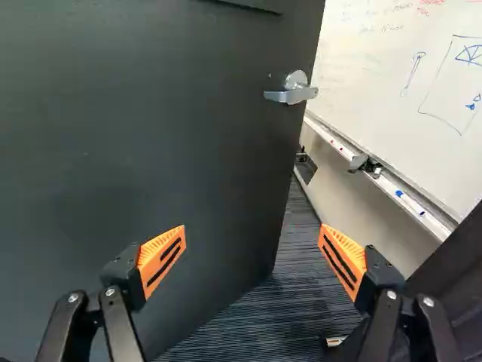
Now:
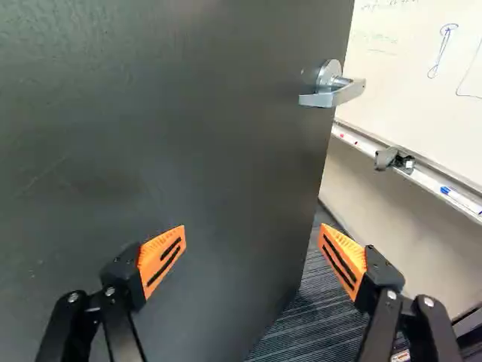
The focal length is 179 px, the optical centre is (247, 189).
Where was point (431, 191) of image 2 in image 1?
[387, 193]
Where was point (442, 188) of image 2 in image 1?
[397, 192]
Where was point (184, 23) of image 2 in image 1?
[183, 36]
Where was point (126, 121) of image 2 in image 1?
[144, 85]
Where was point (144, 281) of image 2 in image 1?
on the gripper
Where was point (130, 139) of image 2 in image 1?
[145, 96]
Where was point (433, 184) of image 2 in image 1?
[391, 188]
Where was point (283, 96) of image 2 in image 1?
[253, 90]
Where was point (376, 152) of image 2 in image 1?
[353, 157]
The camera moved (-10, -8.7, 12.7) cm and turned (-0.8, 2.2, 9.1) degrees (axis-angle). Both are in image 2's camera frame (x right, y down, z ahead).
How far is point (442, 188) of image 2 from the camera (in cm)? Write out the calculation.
Same point in image 1: (397, 192)
Lens distortion: too large to triangulate
Depth ≈ 58.0 cm
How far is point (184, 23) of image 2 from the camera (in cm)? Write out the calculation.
Same point in image 1: (183, 36)
Lens distortion: small
With the camera's turn undone = (183, 36) rotated by (0.8, -2.2, -9.1) degrees = (150, 42)
Parallax in x = 150 − 184 = -34 px
Pixels from centre = 150 − 247 = -97 px
Depth = (focal length × move right − pixels from centre × move ahead) ÷ parallax = (179 × (-10) − (-97) × 12.7) ÷ (-34) = (-1790 − (-1231.9)) ÷ (-34) = -558.1 ÷ (-34) = 16.4 cm
